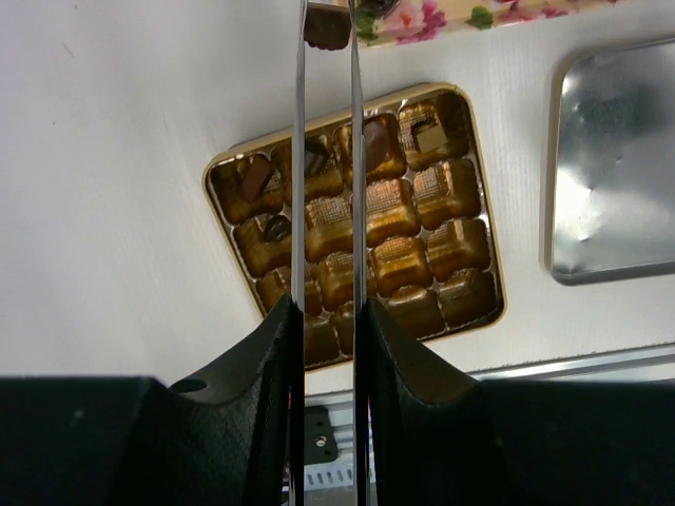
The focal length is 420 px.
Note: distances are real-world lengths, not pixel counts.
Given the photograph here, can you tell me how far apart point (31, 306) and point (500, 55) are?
17.66 inches

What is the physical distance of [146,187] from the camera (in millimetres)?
331

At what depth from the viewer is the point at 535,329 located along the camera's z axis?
0.382 m

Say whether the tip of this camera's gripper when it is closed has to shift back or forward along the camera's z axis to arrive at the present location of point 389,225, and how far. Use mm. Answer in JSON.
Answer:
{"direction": "forward", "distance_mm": 169}

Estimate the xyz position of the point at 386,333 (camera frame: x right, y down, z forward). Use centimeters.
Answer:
(1.2, 2.0, 10.4)

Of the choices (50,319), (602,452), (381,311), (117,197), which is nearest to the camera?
(602,452)

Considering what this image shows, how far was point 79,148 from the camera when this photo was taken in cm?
31.9

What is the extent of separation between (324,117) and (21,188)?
260mm

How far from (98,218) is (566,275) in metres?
0.403

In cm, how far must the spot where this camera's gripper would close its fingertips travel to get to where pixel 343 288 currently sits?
19.2

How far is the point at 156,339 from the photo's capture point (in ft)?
1.281

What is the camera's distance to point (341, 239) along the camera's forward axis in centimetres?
33.1

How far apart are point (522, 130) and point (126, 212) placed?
1.055 ft

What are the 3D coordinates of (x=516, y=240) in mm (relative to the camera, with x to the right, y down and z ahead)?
(150, -12, 347)

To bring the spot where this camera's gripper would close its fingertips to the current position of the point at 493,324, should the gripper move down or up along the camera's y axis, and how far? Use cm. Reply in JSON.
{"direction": "down", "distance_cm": 3.4}

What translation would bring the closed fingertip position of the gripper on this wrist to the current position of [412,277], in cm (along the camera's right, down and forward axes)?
(6.0, -0.1, 16.8)

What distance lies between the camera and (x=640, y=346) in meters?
0.389

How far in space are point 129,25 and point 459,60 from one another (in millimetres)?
233

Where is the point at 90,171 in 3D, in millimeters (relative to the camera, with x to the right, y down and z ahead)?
(-197, -67, 326)

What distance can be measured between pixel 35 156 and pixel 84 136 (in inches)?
1.81

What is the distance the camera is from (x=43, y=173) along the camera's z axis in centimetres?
32.7

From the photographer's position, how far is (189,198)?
0.335 metres

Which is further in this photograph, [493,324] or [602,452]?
[493,324]

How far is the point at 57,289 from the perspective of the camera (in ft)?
1.212

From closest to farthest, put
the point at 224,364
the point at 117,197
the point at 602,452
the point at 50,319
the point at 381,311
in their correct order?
the point at 602,452
the point at 224,364
the point at 381,311
the point at 117,197
the point at 50,319

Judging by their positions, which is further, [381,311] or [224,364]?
[381,311]

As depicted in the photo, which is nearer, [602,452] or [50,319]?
[602,452]
